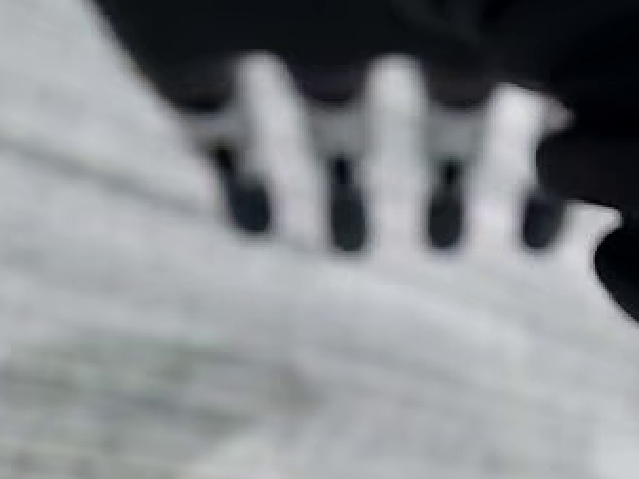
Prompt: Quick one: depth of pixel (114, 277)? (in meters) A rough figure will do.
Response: Estimated at 0.31 metres.

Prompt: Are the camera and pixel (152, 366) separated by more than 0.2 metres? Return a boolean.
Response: True

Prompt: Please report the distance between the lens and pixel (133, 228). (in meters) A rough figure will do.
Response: It's roughly 0.33 metres from the lens.

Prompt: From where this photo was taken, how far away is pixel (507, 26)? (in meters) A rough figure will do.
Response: Looks like 0.08 metres.

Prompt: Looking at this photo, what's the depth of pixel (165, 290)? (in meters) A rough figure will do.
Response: That's 0.32 metres.

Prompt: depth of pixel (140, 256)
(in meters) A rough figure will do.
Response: The camera is 0.33 metres from pixel (140, 256).

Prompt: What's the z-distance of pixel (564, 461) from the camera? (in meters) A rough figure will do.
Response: 0.36 metres or so.

